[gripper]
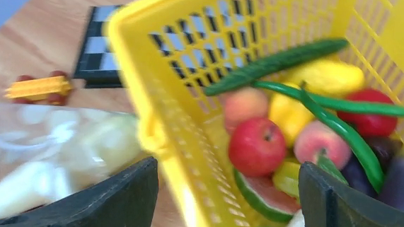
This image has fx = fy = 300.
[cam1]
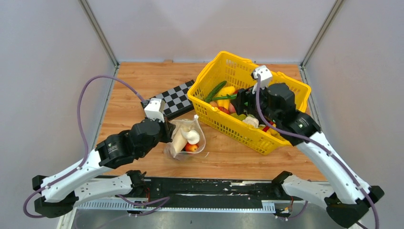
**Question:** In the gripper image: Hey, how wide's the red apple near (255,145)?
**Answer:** Roughly 7.4 cm

